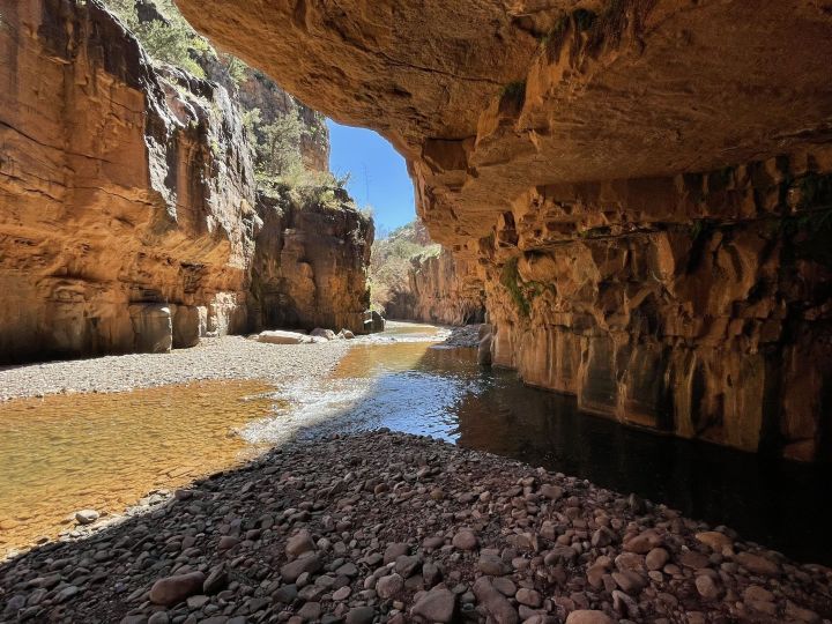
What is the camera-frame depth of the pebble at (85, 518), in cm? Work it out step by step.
Edges: (75, 519), (99, 513)
Physical span across the line of sight ~ 25.5 cm
Apparent span = sqrt((99 - 75)**2 + (519 - 513)**2) = 25 px
Focal length ~ 360 px
Depth = focal length * physical span / apparent span = 360 * 25.5 / 25 = 367.2 cm
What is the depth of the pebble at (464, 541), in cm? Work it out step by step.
Edges: (452, 539), (477, 539)
Physical span across the line of sight ~ 21.2 cm
Apparent span = 477 - 452 = 25 px
Depth = focal length * physical span / apparent span = 360 * 21.2 / 25 = 305.3 cm
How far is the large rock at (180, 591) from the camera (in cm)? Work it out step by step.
Edges: (148, 596), (204, 580)
Physical span across the line of sight ~ 38.1 cm
Apparent span = sqrt((204 - 148)**2 + (596 - 580)**2) = 58 px
Depth = focal length * physical span / apparent span = 360 * 38.1 / 58 = 236.5 cm
